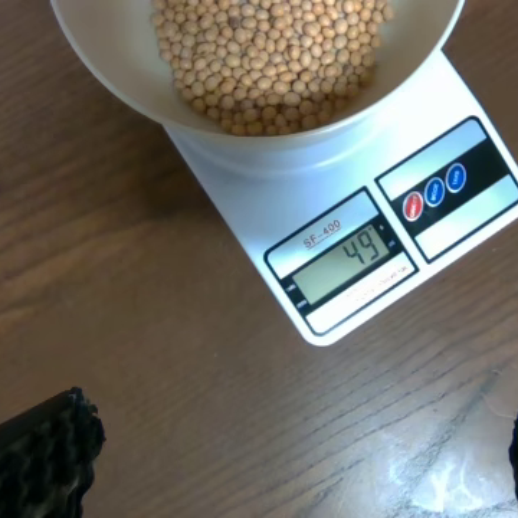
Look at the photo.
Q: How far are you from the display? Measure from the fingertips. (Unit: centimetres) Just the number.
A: 16.5
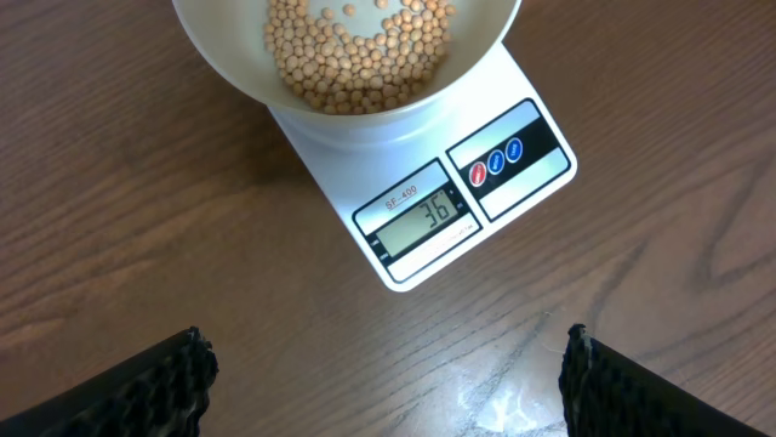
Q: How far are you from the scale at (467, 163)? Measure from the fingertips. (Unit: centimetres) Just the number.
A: 18.1
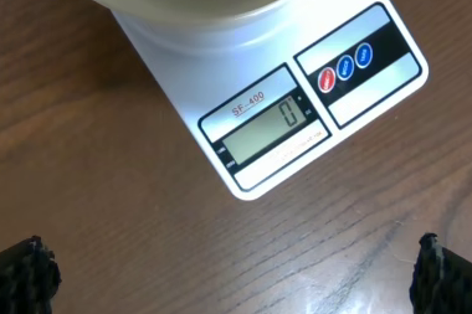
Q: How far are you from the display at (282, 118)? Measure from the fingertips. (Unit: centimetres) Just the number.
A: 16.5
